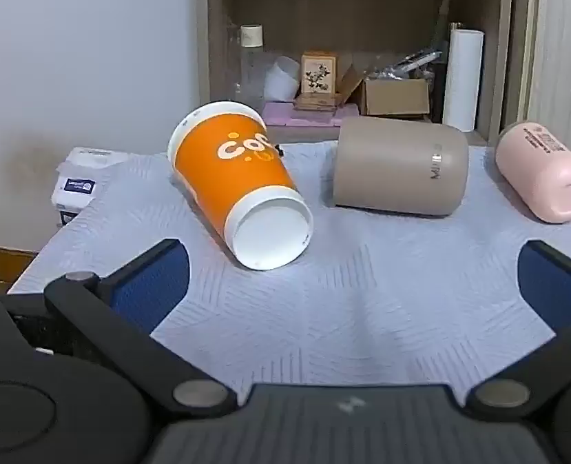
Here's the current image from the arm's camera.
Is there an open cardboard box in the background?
Yes, there is an open cardboard box in the background.

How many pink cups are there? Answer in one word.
One

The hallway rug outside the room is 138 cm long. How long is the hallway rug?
138 cm

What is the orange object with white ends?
It is a cup lying on its side.

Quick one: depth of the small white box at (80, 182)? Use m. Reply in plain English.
The small white box at (80, 182) appears at a camera distance of 0.982 m.

